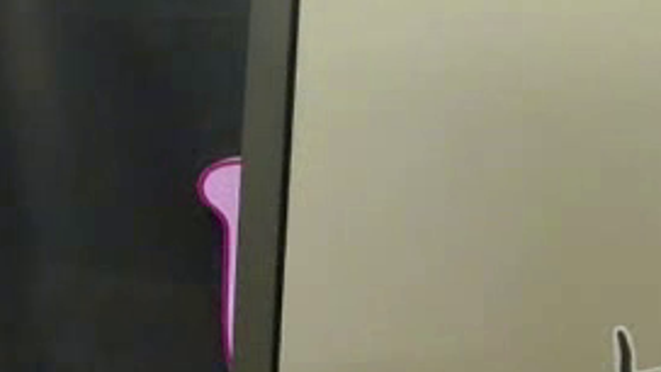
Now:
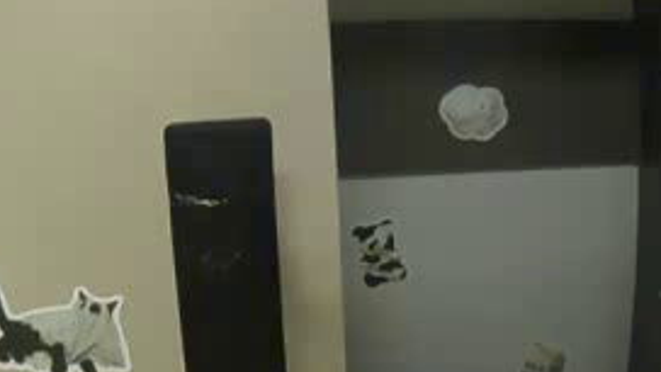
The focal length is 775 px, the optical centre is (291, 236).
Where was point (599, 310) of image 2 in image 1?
out of view
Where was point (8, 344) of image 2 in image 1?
out of view
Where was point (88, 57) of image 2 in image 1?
out of view
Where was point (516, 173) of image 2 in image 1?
out of view
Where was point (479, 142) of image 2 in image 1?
out of view
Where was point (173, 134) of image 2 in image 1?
out of view
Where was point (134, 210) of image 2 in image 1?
out of view
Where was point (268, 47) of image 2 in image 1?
out of view
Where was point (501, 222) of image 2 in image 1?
out of view
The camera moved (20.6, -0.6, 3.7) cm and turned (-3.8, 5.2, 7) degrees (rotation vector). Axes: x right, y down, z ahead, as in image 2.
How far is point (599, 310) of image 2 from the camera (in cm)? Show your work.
Match in image 1: out of view, so can't triangulate
Estimated depth ≈ 57.2 cm
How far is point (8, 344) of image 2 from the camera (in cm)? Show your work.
Match in image 1: out of view, so can't triangulate
Estimated depth ≈ 25.3 cm
